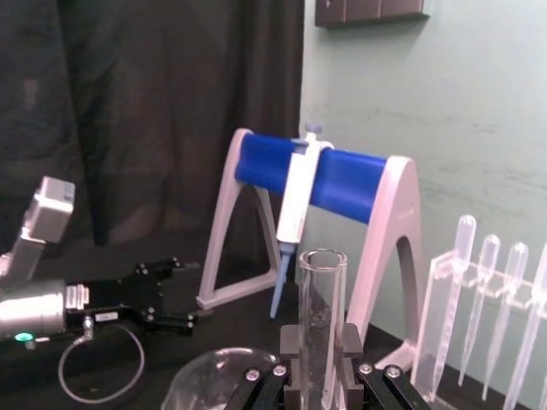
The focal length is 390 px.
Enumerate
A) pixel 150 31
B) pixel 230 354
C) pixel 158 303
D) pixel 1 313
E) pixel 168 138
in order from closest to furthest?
pixel 230 354 → pixel 1 313 → pixel 158 303 → pixel 150 31 → pixel 168 138

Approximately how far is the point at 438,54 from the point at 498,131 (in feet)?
0.59

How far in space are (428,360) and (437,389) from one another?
9.2 cm

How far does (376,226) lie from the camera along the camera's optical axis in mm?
378

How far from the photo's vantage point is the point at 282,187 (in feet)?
1.65

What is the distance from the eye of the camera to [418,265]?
1.429ft

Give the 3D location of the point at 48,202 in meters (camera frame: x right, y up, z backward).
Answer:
(-0.183, 0.002, -0.323)

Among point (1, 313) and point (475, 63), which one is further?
point (475, 63)

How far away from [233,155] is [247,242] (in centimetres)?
53.2

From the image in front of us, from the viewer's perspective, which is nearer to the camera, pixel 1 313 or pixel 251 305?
pixel 1 313

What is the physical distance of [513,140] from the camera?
649 millimetres

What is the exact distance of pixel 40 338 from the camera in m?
0.41

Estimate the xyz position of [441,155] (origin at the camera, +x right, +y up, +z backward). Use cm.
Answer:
(33.0, 9.7, -75.1)

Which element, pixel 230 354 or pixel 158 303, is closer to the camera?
pixel 230 354

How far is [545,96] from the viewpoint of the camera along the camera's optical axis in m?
0.60

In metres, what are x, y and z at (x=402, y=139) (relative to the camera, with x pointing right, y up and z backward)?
(0.270, 0.137, -0.807)

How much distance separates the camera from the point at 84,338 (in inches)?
15.38

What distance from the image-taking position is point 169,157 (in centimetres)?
88.7

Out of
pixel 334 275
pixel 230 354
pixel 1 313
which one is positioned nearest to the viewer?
pixel 334 275

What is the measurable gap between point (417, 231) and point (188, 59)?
0.64m

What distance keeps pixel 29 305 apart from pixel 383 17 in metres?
0.74

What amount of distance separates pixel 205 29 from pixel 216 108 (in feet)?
0.55

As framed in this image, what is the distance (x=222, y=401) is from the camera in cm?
34.9
